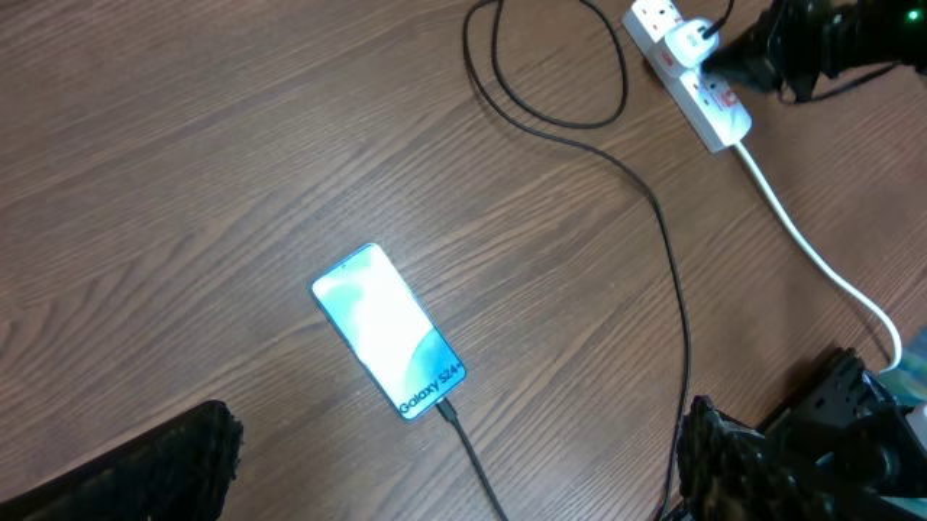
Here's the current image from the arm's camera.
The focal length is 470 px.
Cropping away the upper part of the picture bit by bit, which of the socket strip or the phone is the last to remain? The phone
After rotating the image 360 degrees, does the socket strip appear to the left of the phone? No
Poking the socket strip so it drifts toward the phone: left or right side, as the camera sees it? Right
Suppose the gripper picks items starting from the bottom of the frame and working up. Which of the socket strip or the phone does it pick first? The phone
